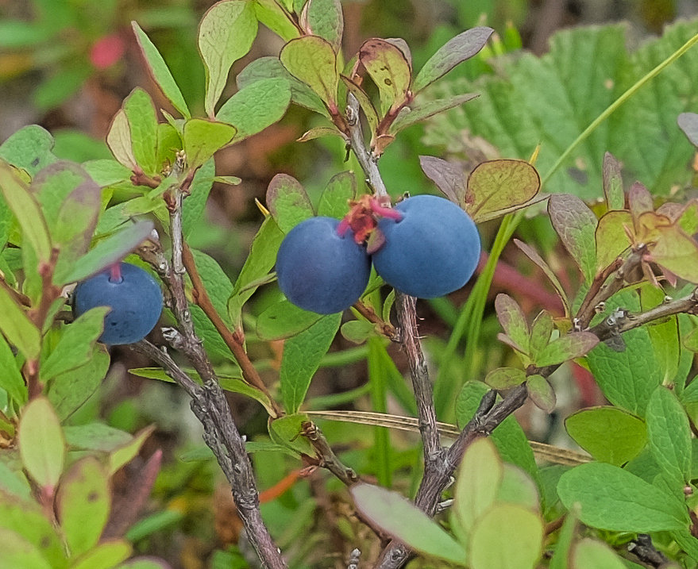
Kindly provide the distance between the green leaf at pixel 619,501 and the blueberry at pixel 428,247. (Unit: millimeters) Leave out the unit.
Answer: 32
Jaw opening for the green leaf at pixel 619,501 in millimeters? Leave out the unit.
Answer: 6
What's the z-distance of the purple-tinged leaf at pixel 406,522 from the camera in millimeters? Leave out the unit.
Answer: 106
